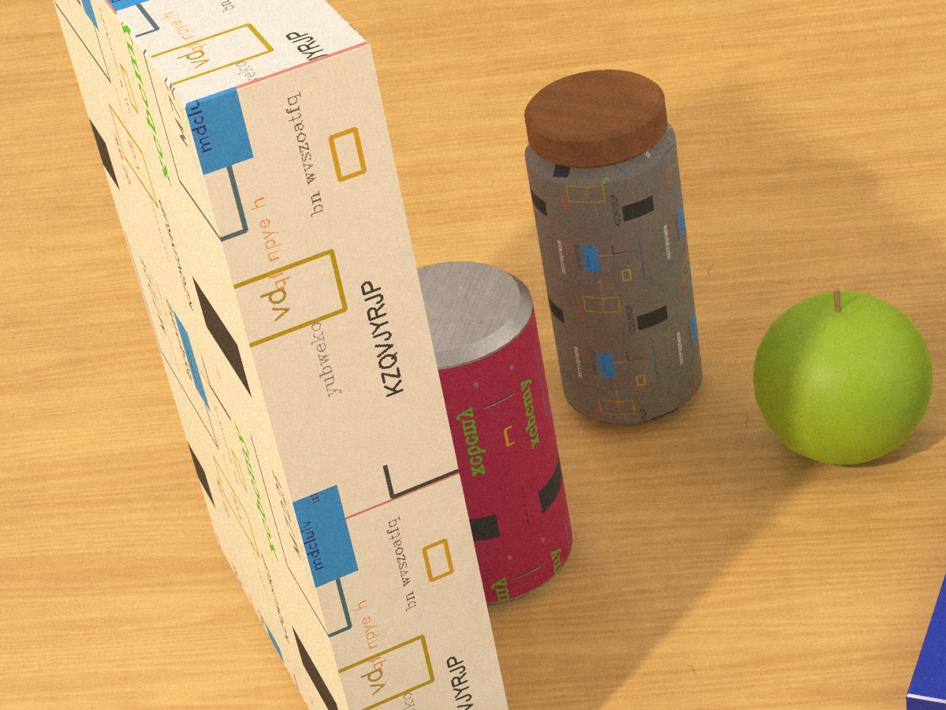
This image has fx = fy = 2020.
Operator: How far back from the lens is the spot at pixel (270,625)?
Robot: ~775 millimeters.
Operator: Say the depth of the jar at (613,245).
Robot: ~804 millimeters.
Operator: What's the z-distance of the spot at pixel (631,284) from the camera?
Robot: ~815 millimeters.
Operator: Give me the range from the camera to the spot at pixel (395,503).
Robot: ~619 millimeters.
